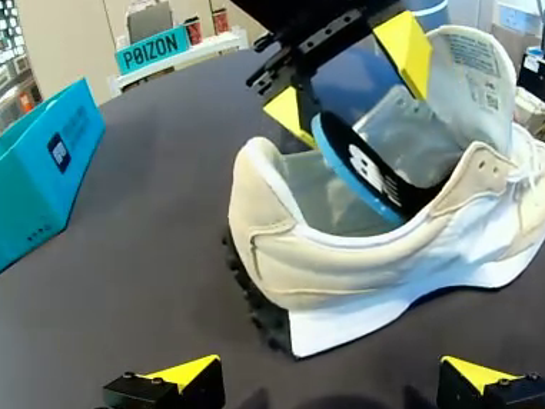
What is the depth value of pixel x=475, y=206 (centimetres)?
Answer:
12.5 cm
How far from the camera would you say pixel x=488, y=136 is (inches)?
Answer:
5.7 in
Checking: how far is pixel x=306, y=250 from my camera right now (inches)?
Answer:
4.9 in
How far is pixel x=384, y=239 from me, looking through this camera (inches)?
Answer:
4.9 in
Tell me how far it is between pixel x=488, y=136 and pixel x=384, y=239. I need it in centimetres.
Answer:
10.1 cm
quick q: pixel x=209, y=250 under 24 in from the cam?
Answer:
yes
